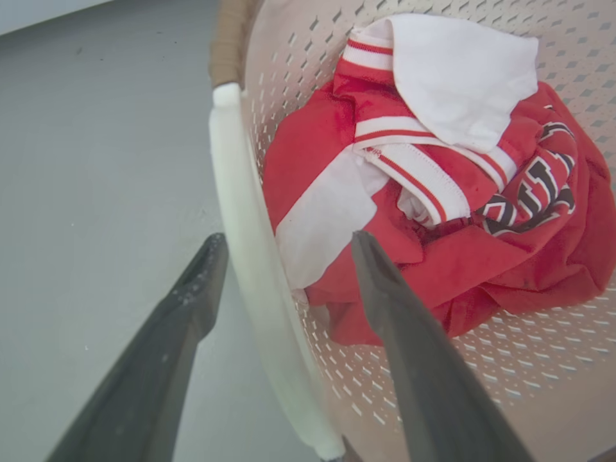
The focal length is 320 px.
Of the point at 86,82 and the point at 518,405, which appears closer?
the point at 518,405

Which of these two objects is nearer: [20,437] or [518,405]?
[518,405]

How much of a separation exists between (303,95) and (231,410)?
261mm

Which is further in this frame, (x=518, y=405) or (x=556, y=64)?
(x=556, y=64)

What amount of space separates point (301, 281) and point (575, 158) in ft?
0.665

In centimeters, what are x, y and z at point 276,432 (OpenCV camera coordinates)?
(-2.7, 17.7, 27.7)

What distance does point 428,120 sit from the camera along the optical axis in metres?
0.199

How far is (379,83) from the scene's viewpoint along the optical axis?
0.661ft

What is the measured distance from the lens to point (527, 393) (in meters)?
0.171

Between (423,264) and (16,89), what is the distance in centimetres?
33.8

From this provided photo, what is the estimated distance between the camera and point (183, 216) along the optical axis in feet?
0.837

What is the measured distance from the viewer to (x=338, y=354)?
0.214 metres

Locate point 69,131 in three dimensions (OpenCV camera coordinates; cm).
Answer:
(-19.1, -7.9, 23.9)

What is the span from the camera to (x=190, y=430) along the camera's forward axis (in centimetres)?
26.7

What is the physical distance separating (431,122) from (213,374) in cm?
25.8

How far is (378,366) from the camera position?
0.205 meters

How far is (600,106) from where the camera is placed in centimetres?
24.3

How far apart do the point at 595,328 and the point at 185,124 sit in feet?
1.082

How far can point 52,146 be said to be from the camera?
0.238 meters

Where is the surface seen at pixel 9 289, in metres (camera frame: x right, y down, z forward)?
(-0.239, 0.047, 0.239)
